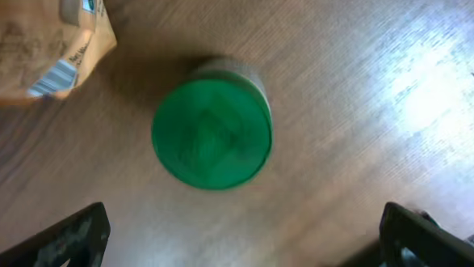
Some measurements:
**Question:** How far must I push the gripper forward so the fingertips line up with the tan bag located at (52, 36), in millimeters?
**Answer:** It's 72 mm.

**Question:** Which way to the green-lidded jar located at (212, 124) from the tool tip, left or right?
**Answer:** Easy: left.

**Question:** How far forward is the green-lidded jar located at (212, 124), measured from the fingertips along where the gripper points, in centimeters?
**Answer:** 5.3 cm from the fingertips.

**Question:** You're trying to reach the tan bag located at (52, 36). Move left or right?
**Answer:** I'm going with left.

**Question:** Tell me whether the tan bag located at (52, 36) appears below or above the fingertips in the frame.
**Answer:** In the frame, the tan bag located at (52, 36) is above the fingertips.

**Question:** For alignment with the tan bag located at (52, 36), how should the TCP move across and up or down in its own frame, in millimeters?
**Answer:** The gripper should go 104 mm to the left and 54 mm up.

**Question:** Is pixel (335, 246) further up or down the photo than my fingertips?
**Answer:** In the photo, pixel (335, 246) appears further down.

